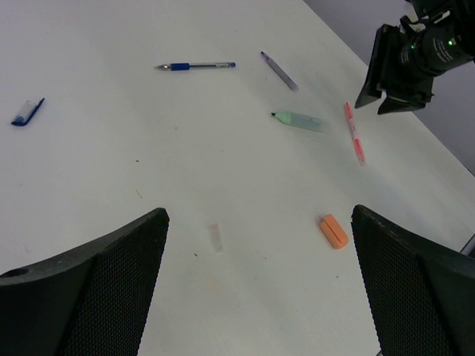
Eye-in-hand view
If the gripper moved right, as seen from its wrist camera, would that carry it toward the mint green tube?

yes

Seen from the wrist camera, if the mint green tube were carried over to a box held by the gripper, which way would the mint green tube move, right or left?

left

